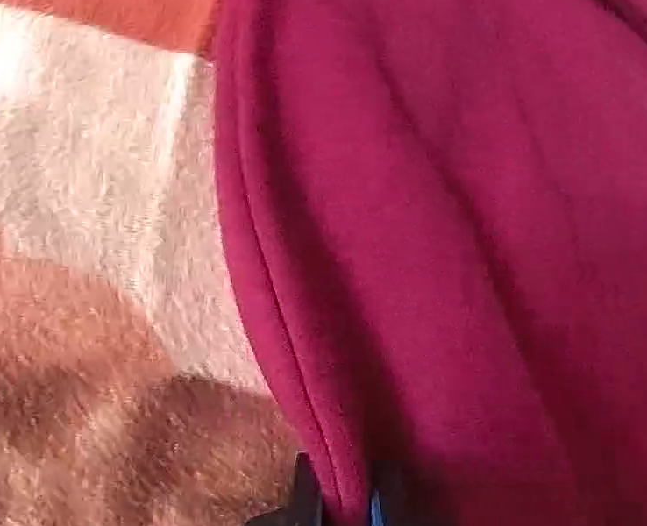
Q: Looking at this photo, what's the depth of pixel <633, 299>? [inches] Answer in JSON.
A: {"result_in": 7.2}
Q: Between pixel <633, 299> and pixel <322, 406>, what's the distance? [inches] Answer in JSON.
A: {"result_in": 5.6}
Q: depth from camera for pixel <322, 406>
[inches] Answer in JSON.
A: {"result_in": 4.0}
